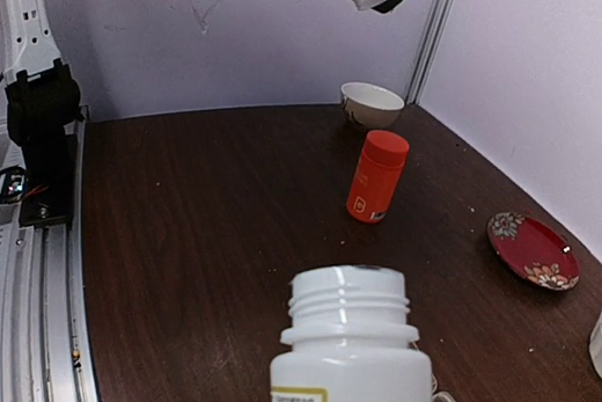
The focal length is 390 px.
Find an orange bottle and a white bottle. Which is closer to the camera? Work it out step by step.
Orange bottle: pixel (384, 151), depth: about 43.0 cm
White bottle: pixel (351, 394), depth: about 5.9 cm
Compare the depths: 5.9 < 43.0
Closer: white bottle
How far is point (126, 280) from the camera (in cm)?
34.1
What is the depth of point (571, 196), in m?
0.631
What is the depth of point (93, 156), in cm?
46.8
